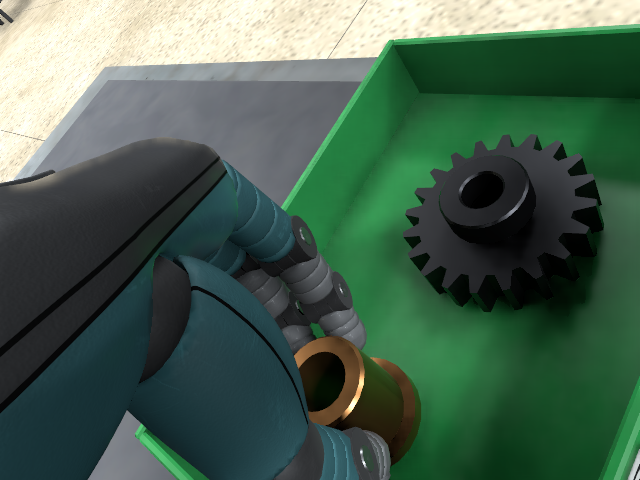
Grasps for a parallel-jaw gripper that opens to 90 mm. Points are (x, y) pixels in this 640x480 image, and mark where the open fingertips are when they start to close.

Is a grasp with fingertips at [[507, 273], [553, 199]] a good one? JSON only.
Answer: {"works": false, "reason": "too_narrow"}

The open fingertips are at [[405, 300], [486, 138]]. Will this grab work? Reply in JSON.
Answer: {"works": true}

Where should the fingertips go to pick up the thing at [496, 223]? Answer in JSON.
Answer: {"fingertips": [[400, 271], [610, 161]]}

